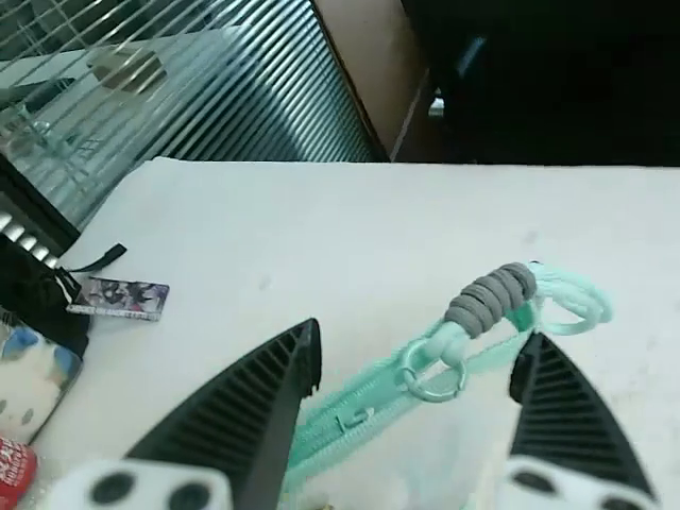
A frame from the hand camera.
(1) I'd like the distance from the camera to the point at x=231, y=398. A rough figure will do.
Solution: 0.10 meters
(2) Measure the point at x=318, y=207 to the point at x=231, y=398, straight line. A rough figure will do.
Solution: 0.48 meters
(3) Which is nearer in depth, the point at x=129, y=191 or the point at x=28, y=309?
Solution: the point at x=28, y=309
(4) What's the depth to the point at x=574, y=252? A rough figure will do.
Solution: 0.43 meters
(5) Camera-to-point at x=610, y=223 range? A rough figure will do.
Solution: 0.44 meters
(6) does the point at x=318, y=207 sit further than 1 meter away from the lens
Answer yes or no.
Solution: no
